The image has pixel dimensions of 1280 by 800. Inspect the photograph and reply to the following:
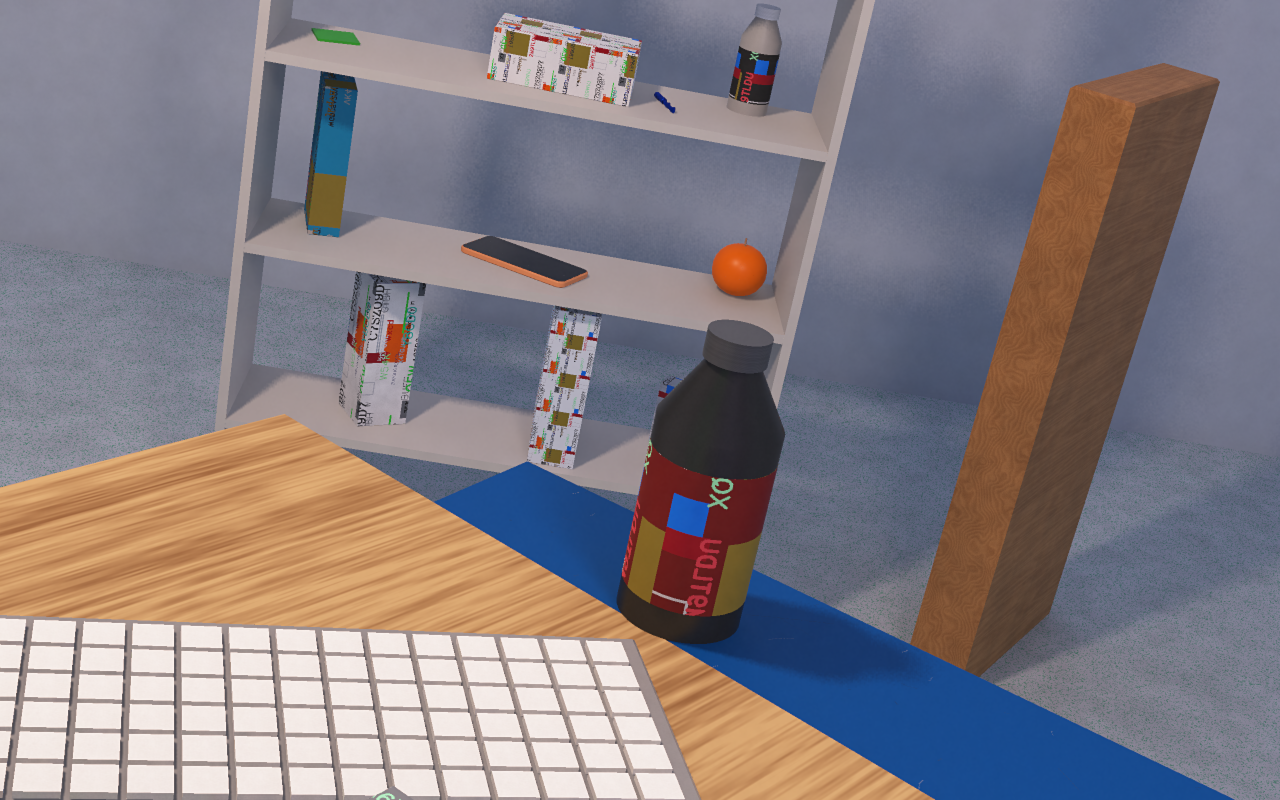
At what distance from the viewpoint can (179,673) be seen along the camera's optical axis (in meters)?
0.70

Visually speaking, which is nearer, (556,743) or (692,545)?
(556,743)

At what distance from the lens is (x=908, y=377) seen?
343.4 cm

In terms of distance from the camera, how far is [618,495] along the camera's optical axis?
2805mm

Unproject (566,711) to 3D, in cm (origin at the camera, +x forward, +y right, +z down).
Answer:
(72.6, -3.0, 12.7)

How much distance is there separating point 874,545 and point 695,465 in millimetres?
2063

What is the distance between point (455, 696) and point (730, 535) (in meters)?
0.15

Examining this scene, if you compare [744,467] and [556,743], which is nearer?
[556,743]

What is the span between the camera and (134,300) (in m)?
3.15

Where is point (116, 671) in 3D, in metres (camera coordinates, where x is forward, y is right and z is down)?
(0.690, -0.202, 0.105)

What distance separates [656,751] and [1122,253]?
1.73 m

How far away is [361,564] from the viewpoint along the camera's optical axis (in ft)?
2.74

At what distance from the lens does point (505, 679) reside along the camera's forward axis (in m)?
0.74

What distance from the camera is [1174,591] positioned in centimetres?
286.8

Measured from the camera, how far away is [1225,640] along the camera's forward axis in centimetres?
274.3

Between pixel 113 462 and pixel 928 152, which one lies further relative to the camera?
pixel 928 152

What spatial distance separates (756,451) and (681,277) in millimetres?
1543
